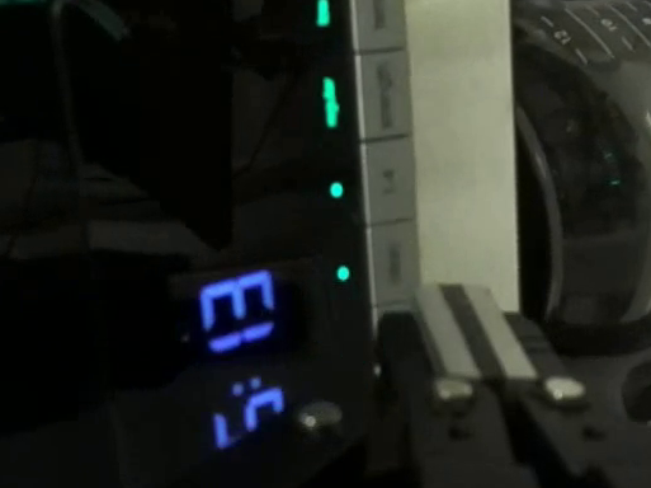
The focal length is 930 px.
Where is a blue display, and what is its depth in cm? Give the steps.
Location: (245, 327)
Edges: (200, 322), (275, 303)
Size in the image = √((275 − 200)² + (322 − 303)²) = 77 px
Real size ≈ 1.5 cm
Depth = focal length × real size ÷ size in the image = 930 × 1.5 ÷ 77 = 18.1 cm
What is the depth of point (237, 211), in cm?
16.4
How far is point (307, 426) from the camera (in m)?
0.117
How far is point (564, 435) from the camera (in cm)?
12.1
